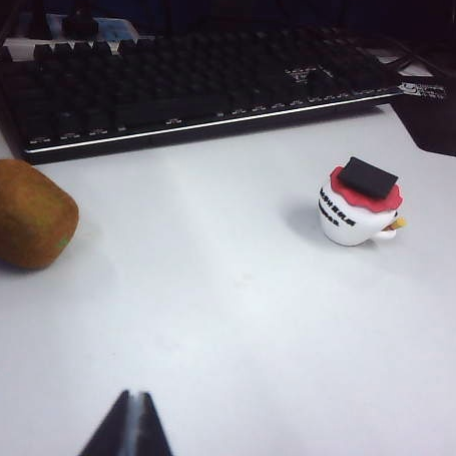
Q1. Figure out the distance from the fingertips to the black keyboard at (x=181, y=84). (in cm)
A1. roughly 36.3 cm

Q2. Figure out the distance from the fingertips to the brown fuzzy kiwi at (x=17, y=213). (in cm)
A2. roughly 18.0 cm

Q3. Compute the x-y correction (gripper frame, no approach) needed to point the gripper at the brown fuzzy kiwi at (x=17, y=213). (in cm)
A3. 8.2 cm to the left / 4.1 cm down

